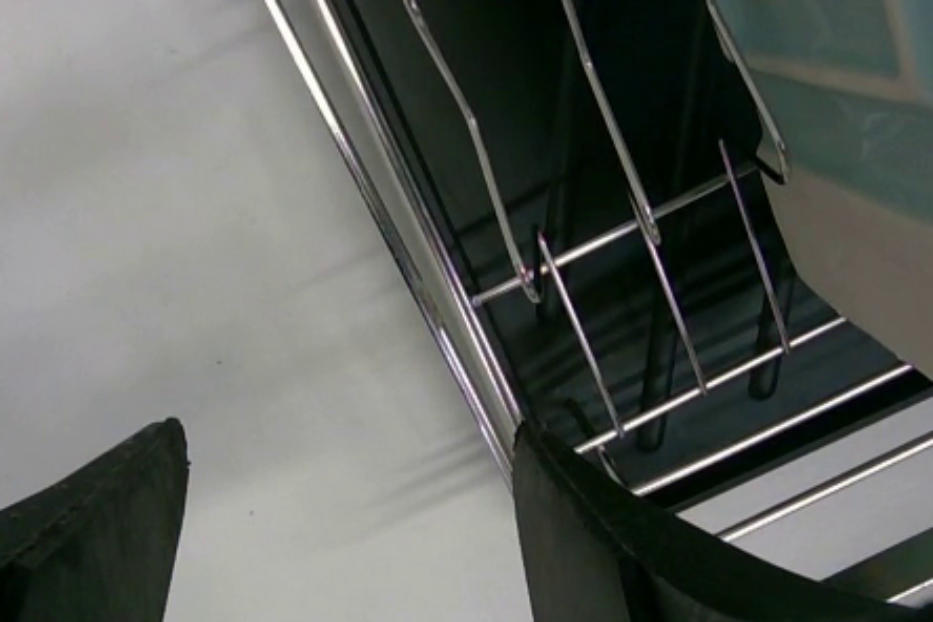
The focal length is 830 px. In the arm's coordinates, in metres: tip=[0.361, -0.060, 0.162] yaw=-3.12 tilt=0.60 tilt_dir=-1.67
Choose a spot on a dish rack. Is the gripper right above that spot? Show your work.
Dish rack: at (515, 57)
Going straight down, the gripper lands at: (332, 279)
Offset right in the image: about 0.059 m
Offset up in the image: about 0.074 m
Image right, in the arm's axes = (cos(yaw), sin(yaw)) = (cos(-3.12), sin(-3.12)) = (-1.000, -0.022)
Image up, in the arm's axes = (-sin(yaw), cos(yaw)) = (0.022, -1.000)
Move = offset right * image right + offset up * image up = 0.059 * (-1.000, -0.022) + 0.074 * (0.022, -1.000) = (-0.057, -0.075) m
Target = tip + move = (0.361, -0.060) + (-0.057, -0.075) = (0.304, -0.135) m
Distance to move = sqrt((-0.057)^2 + (-0.075)^2) = 0.094 m
Lined up (within 0.02 m)? 0.094 >= 0.02, so no
